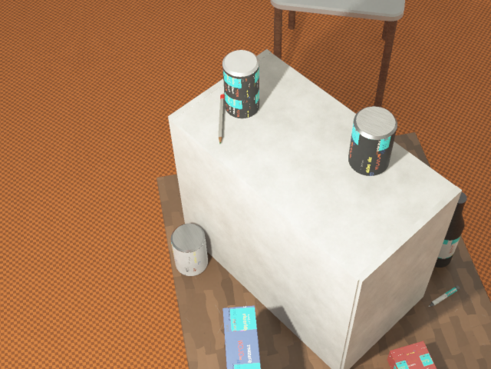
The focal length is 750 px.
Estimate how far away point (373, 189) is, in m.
1.32
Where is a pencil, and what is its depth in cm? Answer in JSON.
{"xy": [221, 118], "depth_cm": 141.3}
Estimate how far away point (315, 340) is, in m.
1.52
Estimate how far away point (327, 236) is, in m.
1.26
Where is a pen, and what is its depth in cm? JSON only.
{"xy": [444, 296], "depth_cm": 162.4}
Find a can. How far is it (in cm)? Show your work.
Pixel: (241, 84)
Opposite edges: (240, 50), (240, 118)
Apparent size = 118 - 50 = 68 px
Real size ≈ 13.1 cm
Distance = focal length · real size / apparent size = 750 · 13.1 / 68 = 144.5 cm
